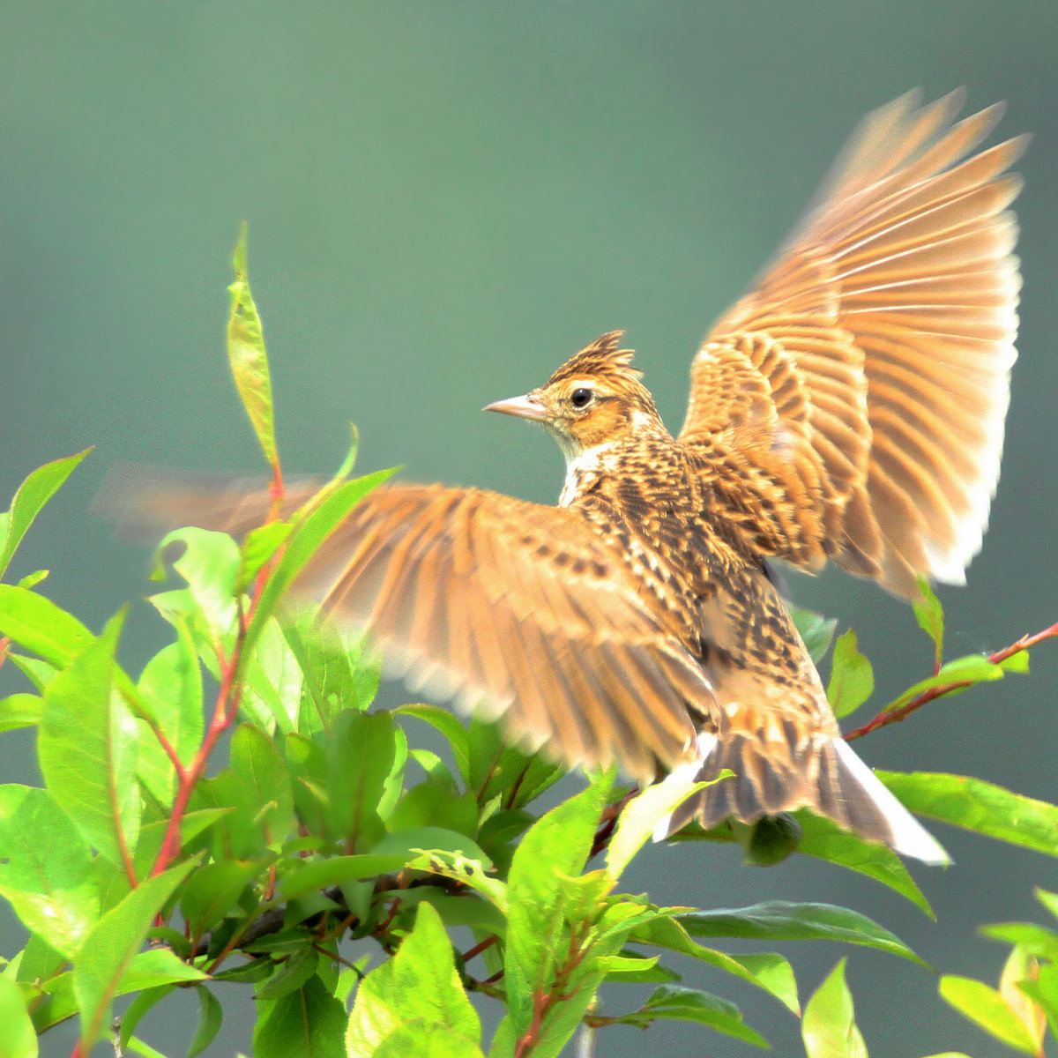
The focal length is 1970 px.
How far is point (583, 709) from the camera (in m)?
0.390
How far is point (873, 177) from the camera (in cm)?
63.5
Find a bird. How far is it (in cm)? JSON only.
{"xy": [724, 498], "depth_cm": 51.0}
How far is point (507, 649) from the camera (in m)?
0.402
